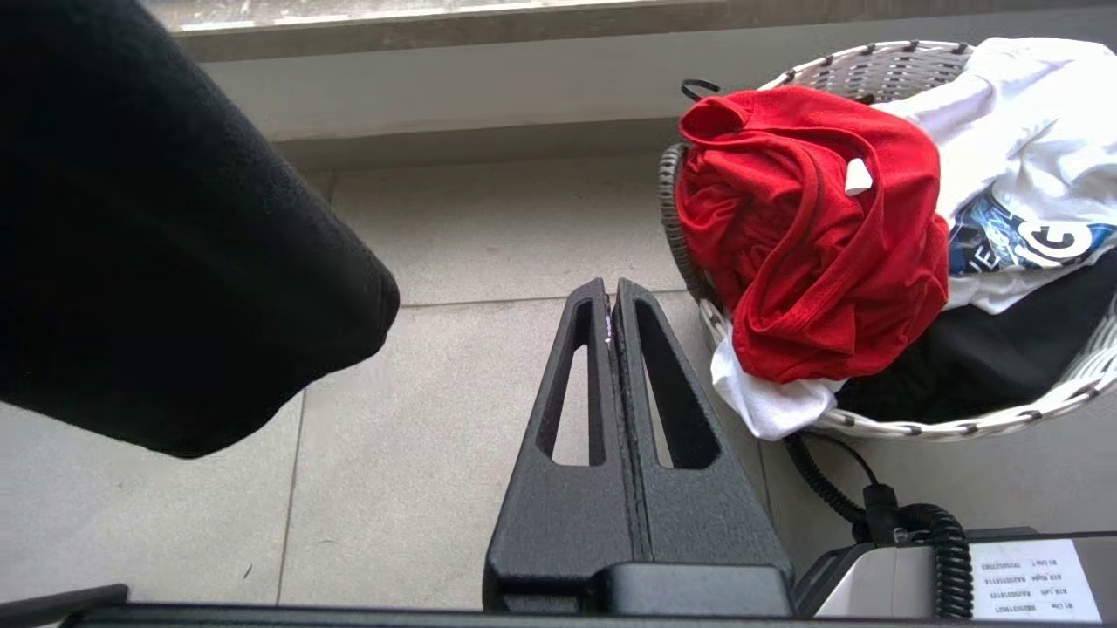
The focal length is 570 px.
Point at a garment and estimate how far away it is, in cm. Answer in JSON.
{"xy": [803, 235], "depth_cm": 36.9}
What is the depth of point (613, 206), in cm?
86.7
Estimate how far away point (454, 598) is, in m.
0.679
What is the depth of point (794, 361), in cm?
38.6
